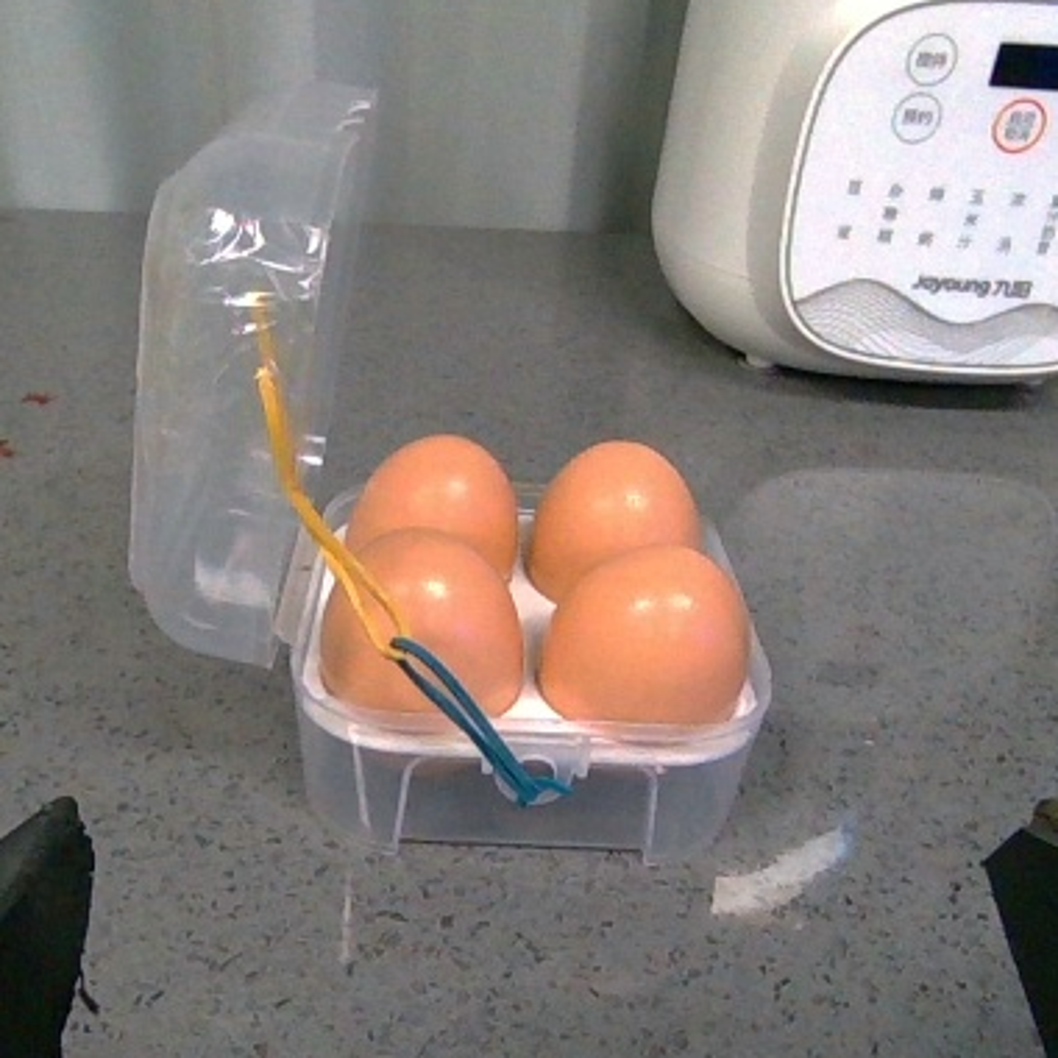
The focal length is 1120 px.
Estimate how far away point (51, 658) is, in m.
0.286
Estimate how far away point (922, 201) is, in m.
0.405
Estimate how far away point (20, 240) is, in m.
0.616
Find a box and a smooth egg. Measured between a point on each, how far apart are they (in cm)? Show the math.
Box: pixel (257, 221), depth ≈ 16.4 cm
Smooth egg: pixel (647, 644), depth ≈ 21.3 cm
Offset in the image plane ≈ 9.2 cm
Depth offset = 21.3 − 16.4 = 4.9 cm
Straight-line distance = √(offset in the image plane² + depth offset²) = √(9.2² + 4.9²) = 10.4 cm
